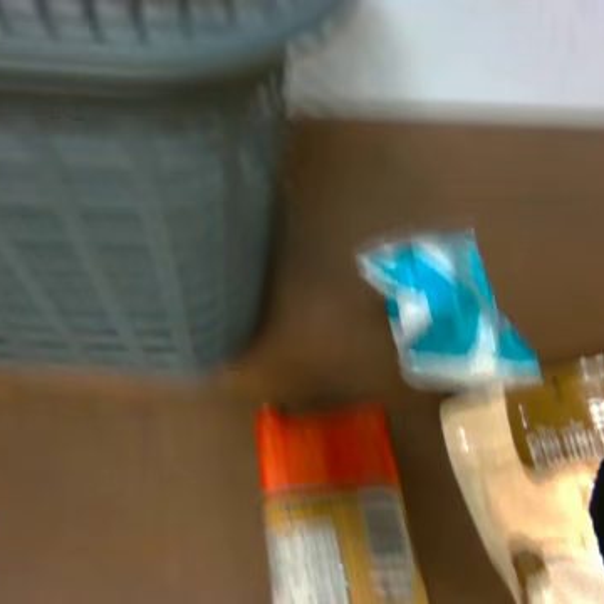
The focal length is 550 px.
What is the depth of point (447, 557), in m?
0.329
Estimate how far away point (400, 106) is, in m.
0.592
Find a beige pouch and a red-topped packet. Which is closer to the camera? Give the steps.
Beige pouch: pixel (532, 435), depth ≈ 35.9 cm
Red-topped packet: pixel (339, 546), depth ≈ 30.3 cm
Comparison: 30.3 < 35.9
Answer: red-topped packet
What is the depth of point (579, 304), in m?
0.445
